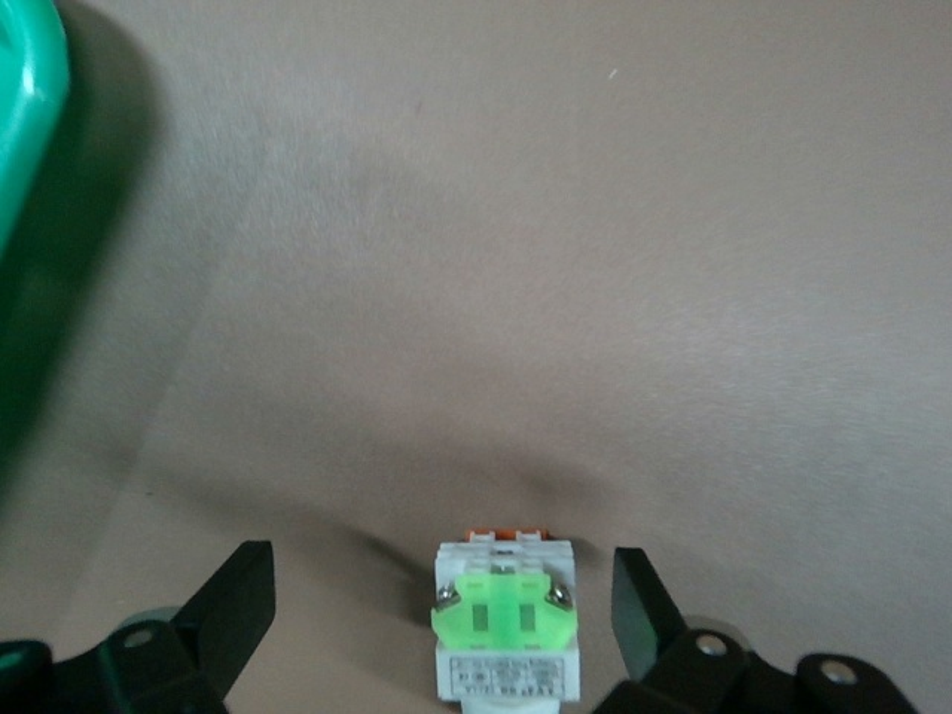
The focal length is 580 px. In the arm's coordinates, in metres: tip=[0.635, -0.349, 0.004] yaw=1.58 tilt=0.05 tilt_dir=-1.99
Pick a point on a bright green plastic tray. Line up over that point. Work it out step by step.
Bright green plastic tray: pixel (34, 66)
Where the gripper would land: (444, 581)
Offset right in the picture ≈ -0.091 m
Offset up in the picture ≈ 0.135 m
Picture right, in the arm's axes = (cos(yaw), sin(yaw)) = (cos(1.58), sin(1.58)) = (-0.009, 1.000)
Picture up, in the arm's axes = (-sin(yaw), cos(yaw)) = (-1.000, -0.009)
Move = offset right × picture right + offset up × picture up = -0.091 × (-0.009, 1.000) + 0.135 × (-1.000, -0.009) = (-0.134, -0.092) m
New position = tip + move = (0.635, -0.349) + (-0.134, -0.092) = (0.501, -0.441) m
Distance to move = √((-0.134)² + (-0.092)²) = 0.163 m
Lined up before the move (within 0.02 m)? 0.163 ≥ 0.02, so no
